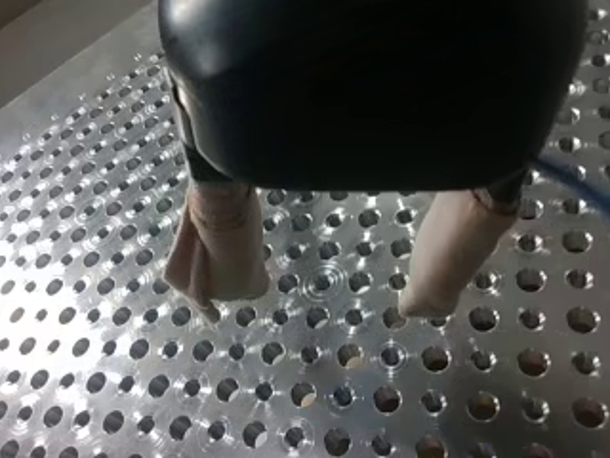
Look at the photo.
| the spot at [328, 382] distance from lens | 18.7 cm |
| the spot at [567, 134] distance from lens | 21.2 cm |
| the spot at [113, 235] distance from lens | 26.5 cm |
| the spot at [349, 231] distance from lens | 22.0 cm |
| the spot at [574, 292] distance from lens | 17.7 cm |
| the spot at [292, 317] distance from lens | 20.6 cm |
